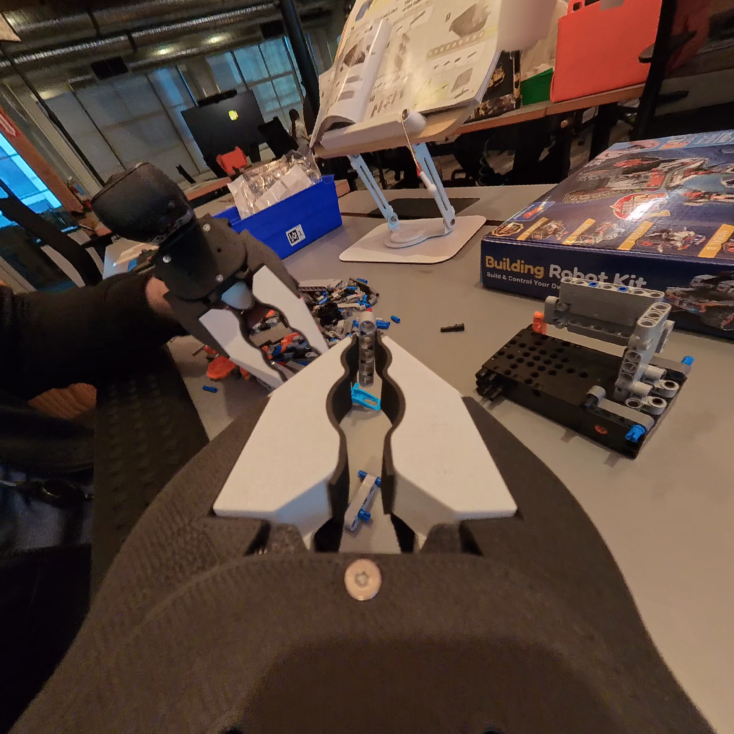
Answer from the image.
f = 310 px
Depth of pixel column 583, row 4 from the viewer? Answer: ~132.5 cm.
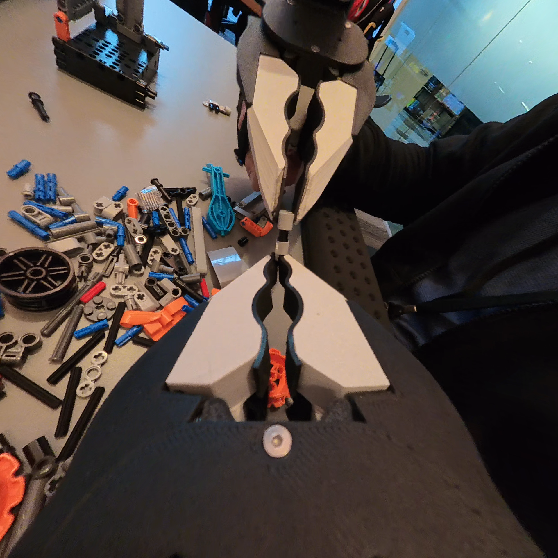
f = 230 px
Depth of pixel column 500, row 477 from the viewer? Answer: ~17.3 cm.
